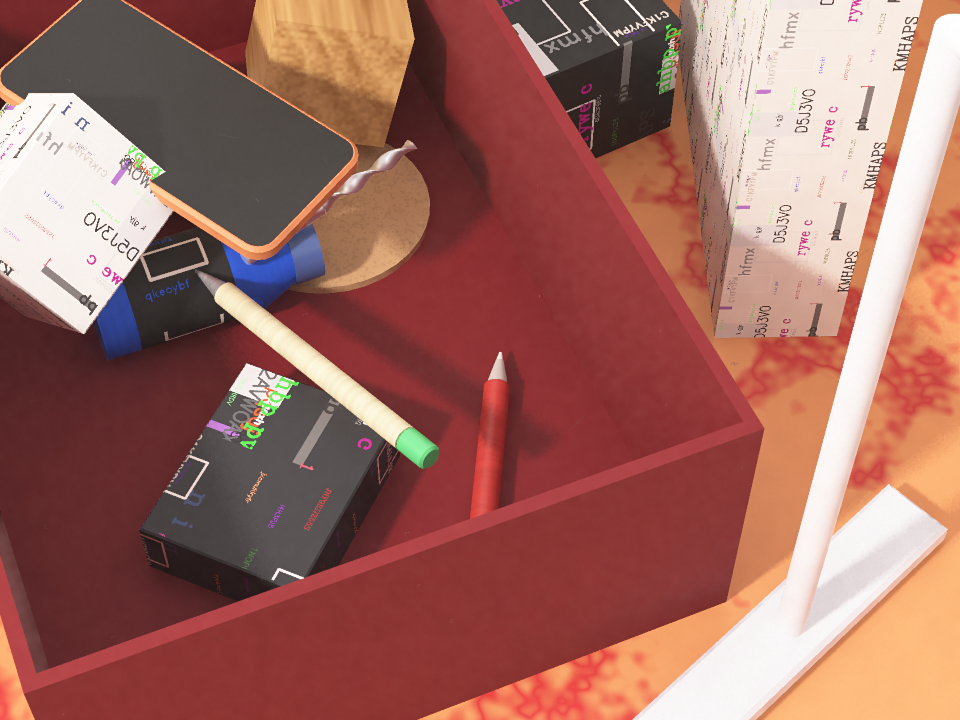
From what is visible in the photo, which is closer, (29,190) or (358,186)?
(29,190)

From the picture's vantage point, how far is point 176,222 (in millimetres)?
842

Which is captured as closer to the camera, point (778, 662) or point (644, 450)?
point (778, 662)

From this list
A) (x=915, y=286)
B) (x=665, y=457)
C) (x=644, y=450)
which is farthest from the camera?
(x=915, y=286)

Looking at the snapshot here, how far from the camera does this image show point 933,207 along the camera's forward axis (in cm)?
85.3

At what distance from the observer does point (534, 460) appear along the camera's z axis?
764mm

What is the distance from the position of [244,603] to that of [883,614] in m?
0.271

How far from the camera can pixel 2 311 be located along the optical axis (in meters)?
0.811

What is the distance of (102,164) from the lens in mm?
718

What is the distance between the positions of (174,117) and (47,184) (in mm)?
66

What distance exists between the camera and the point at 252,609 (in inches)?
23.14

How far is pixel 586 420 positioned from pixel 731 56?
0.533 ft

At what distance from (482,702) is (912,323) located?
0.265m

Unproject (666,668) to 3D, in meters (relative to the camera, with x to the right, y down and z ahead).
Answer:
(0.072, 0.119, 0.709)

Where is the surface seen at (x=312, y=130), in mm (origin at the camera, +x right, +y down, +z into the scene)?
(-69, -94, 750)

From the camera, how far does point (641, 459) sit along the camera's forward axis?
2.044 feet

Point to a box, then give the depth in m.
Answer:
(70, 209), 0.713 m

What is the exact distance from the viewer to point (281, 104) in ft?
2.480
